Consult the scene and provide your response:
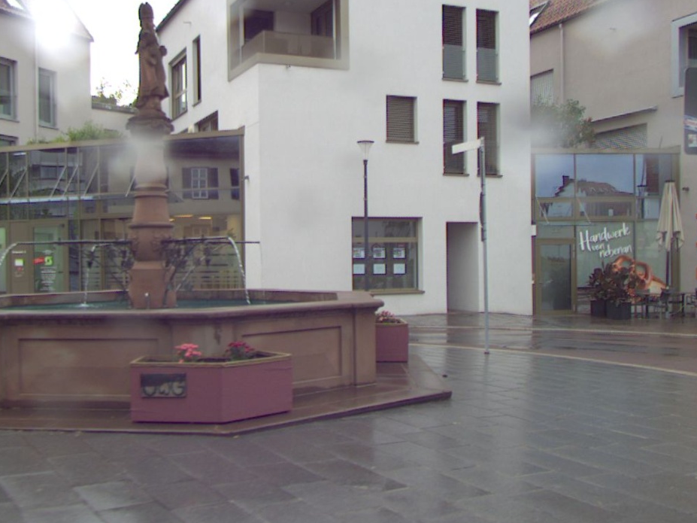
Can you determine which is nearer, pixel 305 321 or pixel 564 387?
pixel 305 321

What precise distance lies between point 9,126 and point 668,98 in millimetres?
23887

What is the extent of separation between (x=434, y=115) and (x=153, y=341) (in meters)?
18.4

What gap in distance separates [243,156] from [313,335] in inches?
589

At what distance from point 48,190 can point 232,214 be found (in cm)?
616

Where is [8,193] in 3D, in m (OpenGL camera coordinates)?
(-11.32, 2.18, -23.52)

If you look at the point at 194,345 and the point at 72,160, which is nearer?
the point at 194,345

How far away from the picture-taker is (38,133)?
93.8ft

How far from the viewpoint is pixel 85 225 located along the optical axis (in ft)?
77.9

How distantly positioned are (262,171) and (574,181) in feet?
36.3

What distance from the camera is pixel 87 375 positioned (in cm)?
704

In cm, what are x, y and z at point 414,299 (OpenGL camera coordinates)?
(196, -112, -2377)

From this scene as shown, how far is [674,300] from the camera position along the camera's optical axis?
24962 millimetres

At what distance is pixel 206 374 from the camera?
6.46 meters

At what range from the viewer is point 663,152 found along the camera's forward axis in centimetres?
2718

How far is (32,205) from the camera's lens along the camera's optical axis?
23459mm

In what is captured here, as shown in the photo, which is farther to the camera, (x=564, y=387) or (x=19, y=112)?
(x=19, y=112)

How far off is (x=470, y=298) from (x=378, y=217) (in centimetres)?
448

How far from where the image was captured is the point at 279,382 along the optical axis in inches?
271

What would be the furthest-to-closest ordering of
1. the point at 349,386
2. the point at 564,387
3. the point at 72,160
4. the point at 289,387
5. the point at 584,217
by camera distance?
the point at 584,217 → the point at 72,160 → the point at 564,387 → the point at 349,386 → the point at 289,387

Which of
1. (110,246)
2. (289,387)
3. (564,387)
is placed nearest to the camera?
(289,387)

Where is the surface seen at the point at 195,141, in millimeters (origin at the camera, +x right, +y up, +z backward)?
(-4713, 3546, -22489)

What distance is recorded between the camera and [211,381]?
644 cm
